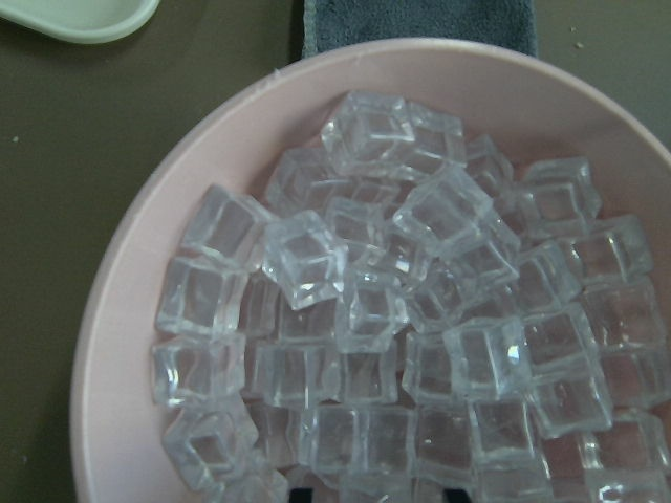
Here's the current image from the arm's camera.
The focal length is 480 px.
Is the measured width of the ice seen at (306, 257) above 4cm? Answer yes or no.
No
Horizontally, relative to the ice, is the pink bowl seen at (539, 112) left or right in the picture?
right
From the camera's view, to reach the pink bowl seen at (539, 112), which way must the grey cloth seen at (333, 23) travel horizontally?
right
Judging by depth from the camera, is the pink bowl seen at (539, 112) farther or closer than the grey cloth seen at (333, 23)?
closer
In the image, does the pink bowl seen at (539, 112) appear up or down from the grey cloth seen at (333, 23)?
down
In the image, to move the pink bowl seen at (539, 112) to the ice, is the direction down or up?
down
